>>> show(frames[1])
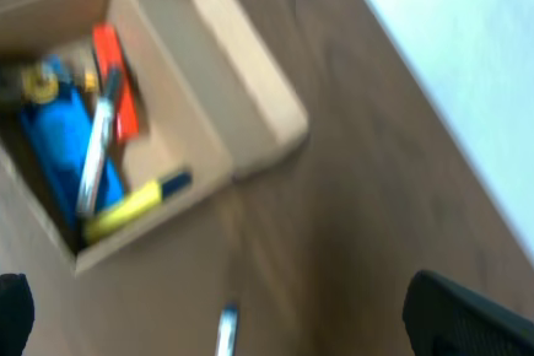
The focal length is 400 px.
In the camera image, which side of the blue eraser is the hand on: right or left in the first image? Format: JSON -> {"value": "right"}
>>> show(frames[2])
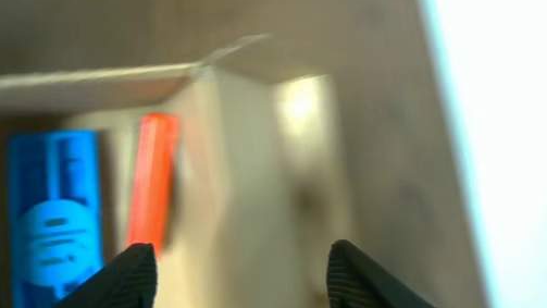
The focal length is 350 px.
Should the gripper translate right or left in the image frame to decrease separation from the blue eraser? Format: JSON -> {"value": "left"}
